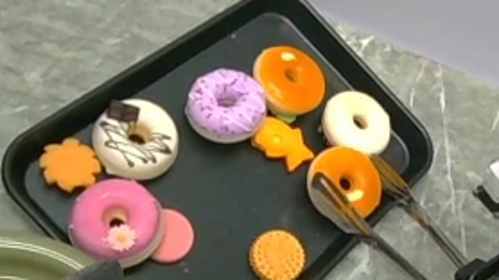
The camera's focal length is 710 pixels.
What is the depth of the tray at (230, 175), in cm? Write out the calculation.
Physical size: about 24.0 cm
Opposite edges: (131, 69), (323, 275)
Size in pixels = sqrt((323 - 131)^2 + (275 - 69)^2) = 282 px
Distance from the camera = focal length * physical size / size in pixels = 710 * 24.0 / 282 = 60.4 cm
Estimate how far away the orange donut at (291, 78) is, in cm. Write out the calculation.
Physical size: about 6.9 cm
Opposite edges: (274, 47), (307, 113)
Size in pixels = sqrt((307 - 274)^2 + (113 - 47)^2) = 74 px
Distance from the camera = focal length * physical size / size in pixels = 710 * 6.9 / 74 = 66.2 cm
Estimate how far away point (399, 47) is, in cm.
77.1
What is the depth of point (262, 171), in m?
0.63
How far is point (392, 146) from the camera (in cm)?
70.8
